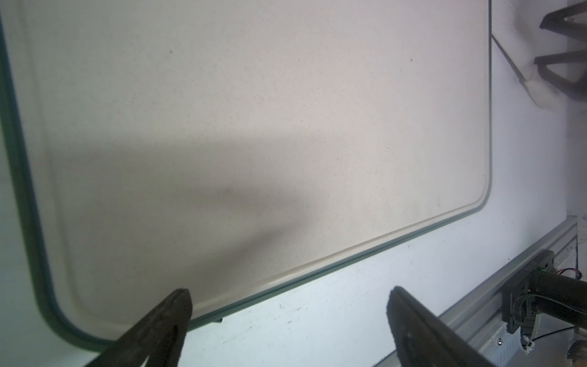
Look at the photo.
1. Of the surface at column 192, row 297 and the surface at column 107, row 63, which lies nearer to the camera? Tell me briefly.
I'd say the surface at column 107, row 63.
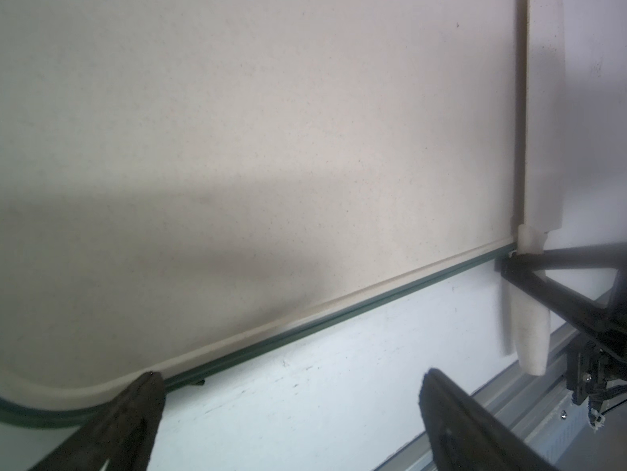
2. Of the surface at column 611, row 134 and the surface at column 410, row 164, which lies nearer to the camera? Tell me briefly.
I'd say the surface at column 410, row 164.
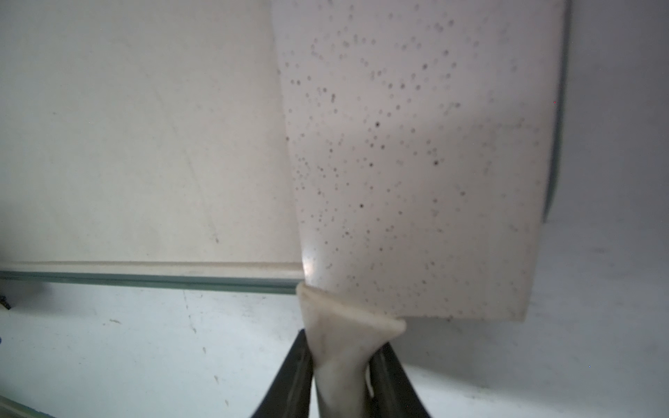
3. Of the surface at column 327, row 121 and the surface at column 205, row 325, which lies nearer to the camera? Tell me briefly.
I'd say the surface at column 327, row 121.
